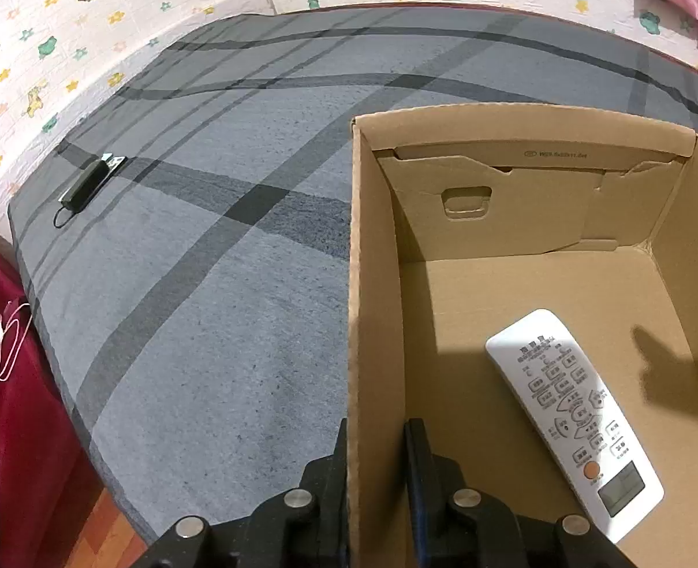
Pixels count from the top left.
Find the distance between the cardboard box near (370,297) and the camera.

approximately 0.118 m

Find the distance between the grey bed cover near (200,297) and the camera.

approximately 0.287 m

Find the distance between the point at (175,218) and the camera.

approximately 0.381 m

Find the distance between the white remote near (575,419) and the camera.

approximately 0.143 m

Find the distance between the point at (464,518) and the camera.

approximately 0.063 m

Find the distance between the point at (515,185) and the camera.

approximately 0.184 m

